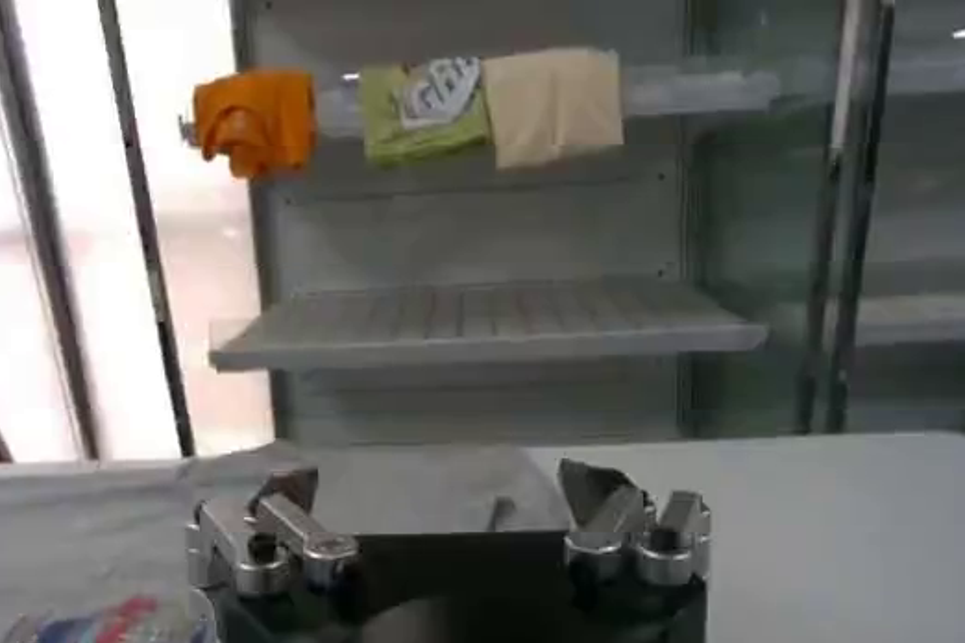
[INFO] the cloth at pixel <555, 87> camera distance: 88.4 centimetres
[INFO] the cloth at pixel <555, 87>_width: 18.9 centimetres
